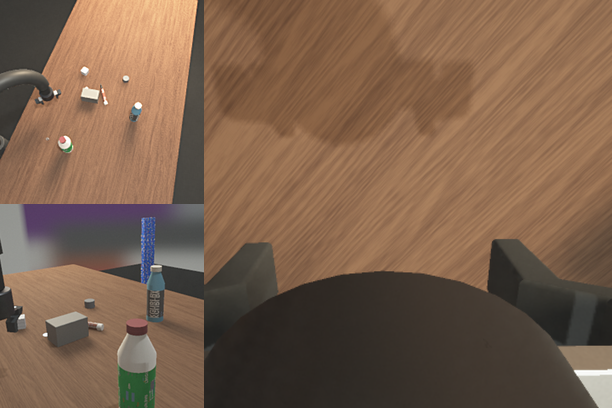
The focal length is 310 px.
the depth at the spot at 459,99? 7.1 in.
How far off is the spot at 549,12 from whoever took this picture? It's about 6.6 in away.
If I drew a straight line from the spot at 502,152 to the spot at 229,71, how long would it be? Straight line: 6.6 in.
